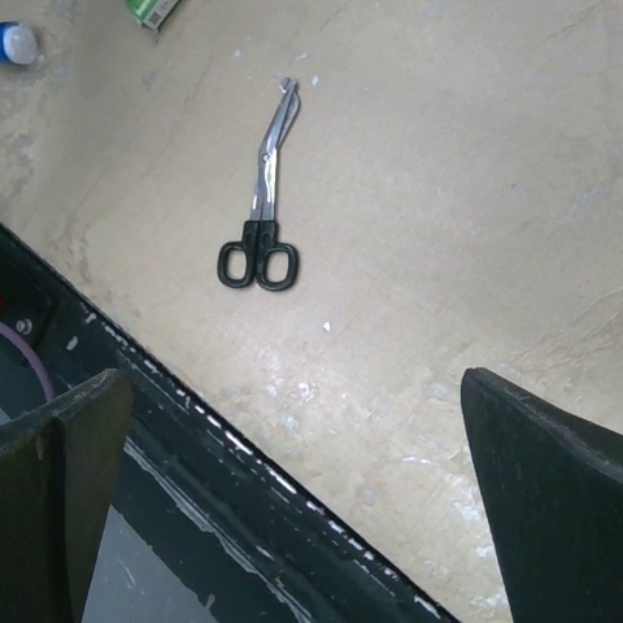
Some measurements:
(1) Would the scissors remain out ahead of the end effector after it moves 400mm forward?
Solution: No
(2) How big is the sideways gap from the hand to the scissors, and which way?
Solution: My estimate is 26mm left.
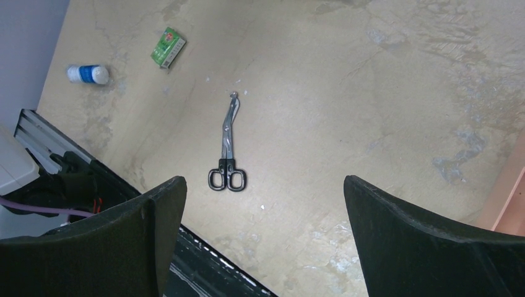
(3) Would the scissors remain out ahead of the end effector after it moves 100mm forward?
Solution: Yes
(4) How big is the sideways gap from the hand to the small green box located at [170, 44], and which way?
Solution: My estimate is 152mm left.
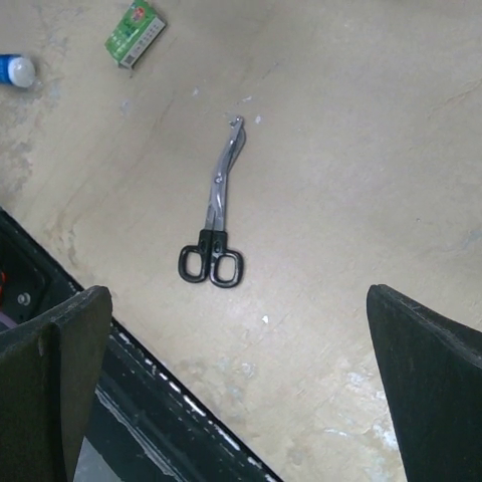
(5) Would the scissors remain out ahead of the end effector after it moves 100mm forward?
Solution: Yes
(6) How big is the sideways gap from the hand to the scissors, and which way?
Solution: My estimate is 25mm left.
